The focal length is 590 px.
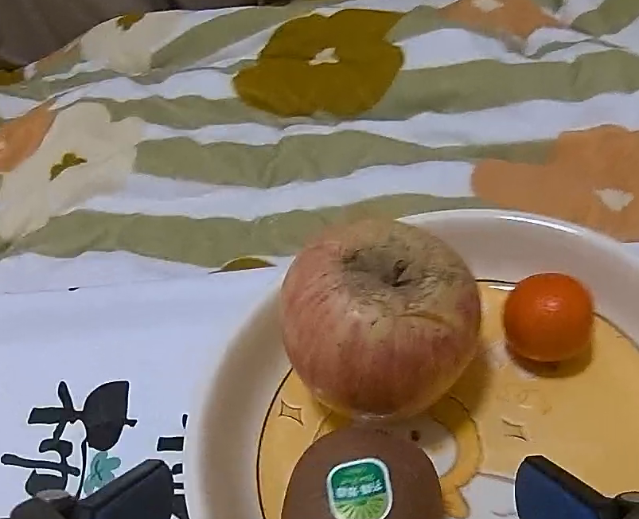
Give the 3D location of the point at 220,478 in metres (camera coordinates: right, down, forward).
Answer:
(-0.034, 0.073, 0.189)

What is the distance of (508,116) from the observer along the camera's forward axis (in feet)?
2.155

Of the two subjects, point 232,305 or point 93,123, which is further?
point 93,123

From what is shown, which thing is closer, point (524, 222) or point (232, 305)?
point (524, 222)

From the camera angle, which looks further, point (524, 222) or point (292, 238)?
point (292, 238)

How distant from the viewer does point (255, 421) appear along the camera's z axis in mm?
219

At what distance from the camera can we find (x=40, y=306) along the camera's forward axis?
325 millimetres

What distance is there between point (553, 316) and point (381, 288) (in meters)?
0.070

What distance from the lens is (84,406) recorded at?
0.845 ft

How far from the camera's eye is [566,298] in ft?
0.675

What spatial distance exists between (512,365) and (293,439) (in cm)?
9.0

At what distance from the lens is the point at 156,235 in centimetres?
65.6

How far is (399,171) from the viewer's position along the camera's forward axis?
2.067ft

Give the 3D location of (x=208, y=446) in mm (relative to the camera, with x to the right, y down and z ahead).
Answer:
(-38, 63, 194)

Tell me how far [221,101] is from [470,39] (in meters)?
0.353

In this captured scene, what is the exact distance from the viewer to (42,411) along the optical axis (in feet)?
0.853

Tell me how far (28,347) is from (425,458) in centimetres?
23.0

